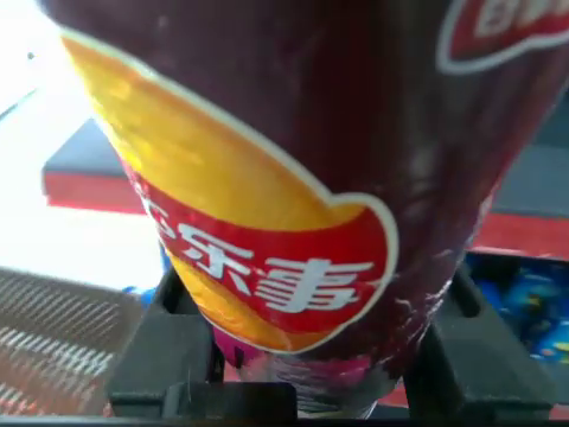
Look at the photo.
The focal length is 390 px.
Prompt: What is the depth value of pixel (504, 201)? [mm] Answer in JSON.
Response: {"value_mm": 388}

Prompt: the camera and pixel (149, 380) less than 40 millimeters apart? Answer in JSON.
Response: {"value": false}

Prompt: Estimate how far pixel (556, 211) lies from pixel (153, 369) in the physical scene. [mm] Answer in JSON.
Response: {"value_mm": 432}

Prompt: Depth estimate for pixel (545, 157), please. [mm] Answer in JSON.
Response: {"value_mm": 454}

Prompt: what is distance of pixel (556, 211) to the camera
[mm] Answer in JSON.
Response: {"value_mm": 386}

